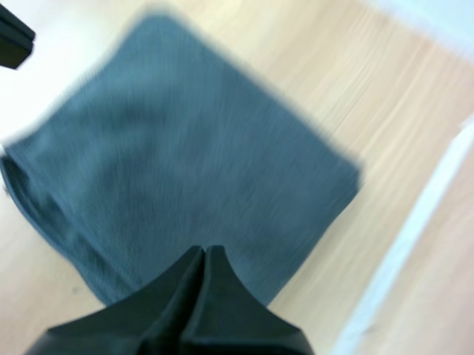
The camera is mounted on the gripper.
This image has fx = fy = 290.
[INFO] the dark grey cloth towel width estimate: 7.0 inches
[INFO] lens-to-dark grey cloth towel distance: 7.3 inches
